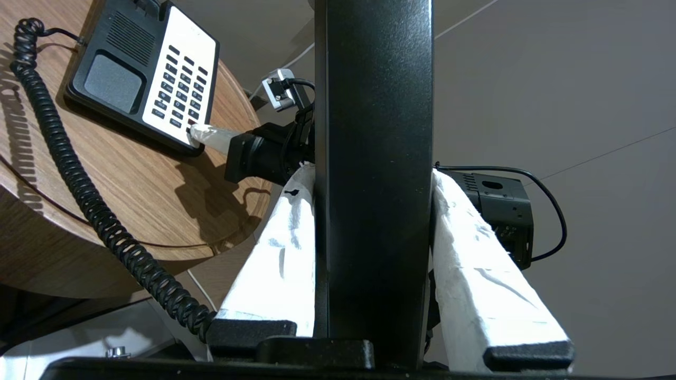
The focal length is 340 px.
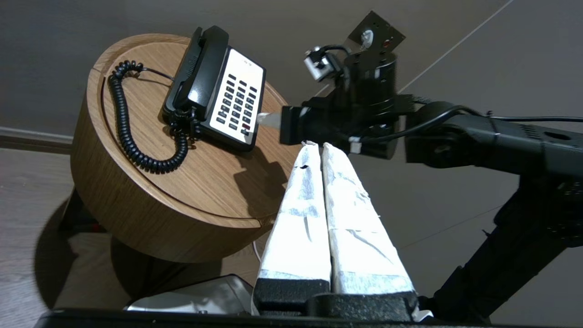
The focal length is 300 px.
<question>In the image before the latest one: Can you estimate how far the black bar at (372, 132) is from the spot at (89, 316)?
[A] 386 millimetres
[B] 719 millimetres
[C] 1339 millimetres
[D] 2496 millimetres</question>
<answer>[B]</answer>
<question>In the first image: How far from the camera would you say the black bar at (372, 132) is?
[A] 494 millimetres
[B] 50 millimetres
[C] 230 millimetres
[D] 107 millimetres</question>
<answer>[D]</answer>
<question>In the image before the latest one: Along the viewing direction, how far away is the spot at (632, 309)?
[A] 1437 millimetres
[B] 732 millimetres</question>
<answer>[B]</answer>
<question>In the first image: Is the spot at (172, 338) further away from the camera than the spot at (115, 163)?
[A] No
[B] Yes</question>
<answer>[B]</answer>
